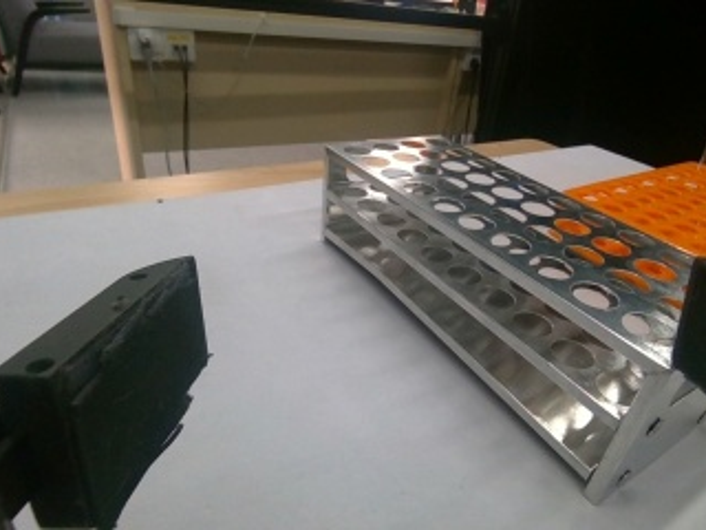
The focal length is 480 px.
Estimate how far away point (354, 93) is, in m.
1.715
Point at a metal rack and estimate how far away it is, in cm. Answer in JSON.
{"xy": [539, 285], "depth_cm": 19.5}
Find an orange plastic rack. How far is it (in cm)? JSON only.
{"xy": [658, 199], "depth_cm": 38.6}
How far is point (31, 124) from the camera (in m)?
2.570
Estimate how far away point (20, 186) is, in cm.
188.9
